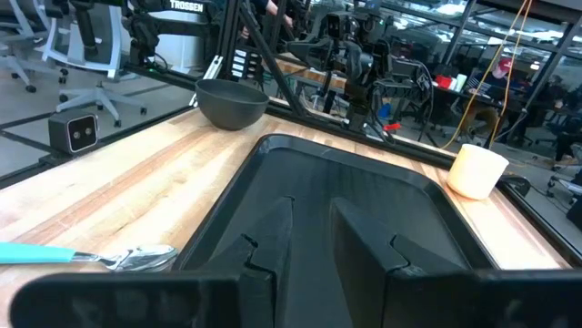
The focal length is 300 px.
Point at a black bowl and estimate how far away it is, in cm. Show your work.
Position in the image: (231, 103)
Endpoints: (197, 96), (261, 114)
Span in pixels = √((261 - 197)² + (114 - 96)²) = 66 px
Physical span ≈ 12.7 cm
Depth = focal length · physical span / span in pixels = 300 · 12.7 / 66 = 57.7 cm
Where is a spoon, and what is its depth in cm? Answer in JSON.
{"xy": [148, 258], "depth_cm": 25.7}
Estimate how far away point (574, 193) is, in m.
3.134
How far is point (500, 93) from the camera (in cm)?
362.6
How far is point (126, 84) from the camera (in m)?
3.136
